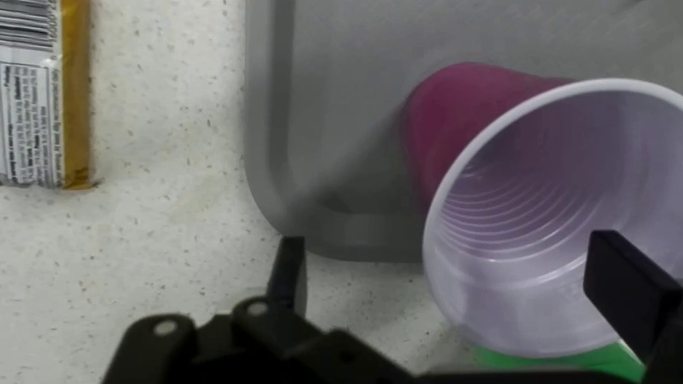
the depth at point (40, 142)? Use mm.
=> ~225 mm.
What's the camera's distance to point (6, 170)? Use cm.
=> ~22.9 cm.
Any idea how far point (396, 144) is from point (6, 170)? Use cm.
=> ~17.7 cm.
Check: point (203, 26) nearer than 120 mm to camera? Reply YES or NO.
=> NO.
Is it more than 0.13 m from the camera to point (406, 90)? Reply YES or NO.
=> YES.
